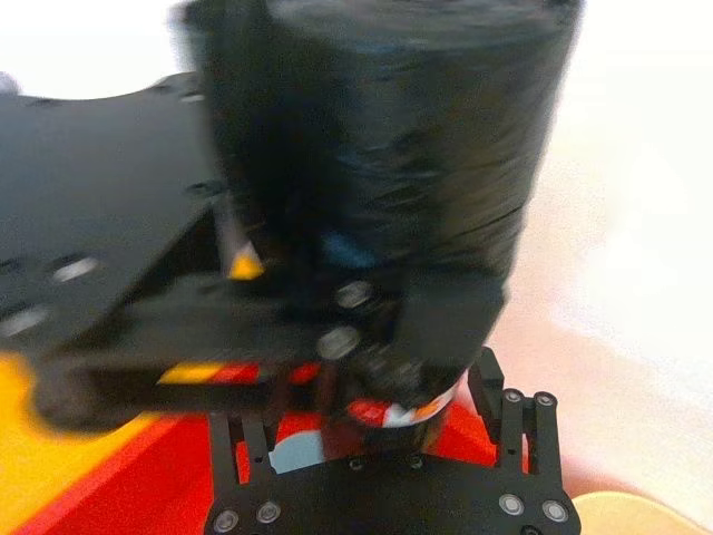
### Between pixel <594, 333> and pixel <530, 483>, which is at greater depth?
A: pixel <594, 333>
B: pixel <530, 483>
A: pixel <594, 333>

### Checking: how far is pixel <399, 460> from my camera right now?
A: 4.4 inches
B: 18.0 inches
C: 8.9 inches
A: 4.4 inches

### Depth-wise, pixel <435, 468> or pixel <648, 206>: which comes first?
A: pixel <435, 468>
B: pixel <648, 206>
A: pixel <435, 468>

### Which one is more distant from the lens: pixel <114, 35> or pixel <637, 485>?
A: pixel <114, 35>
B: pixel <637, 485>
A: pixel <114, 35>

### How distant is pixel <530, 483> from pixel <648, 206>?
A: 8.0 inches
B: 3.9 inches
B: 3.9 inches

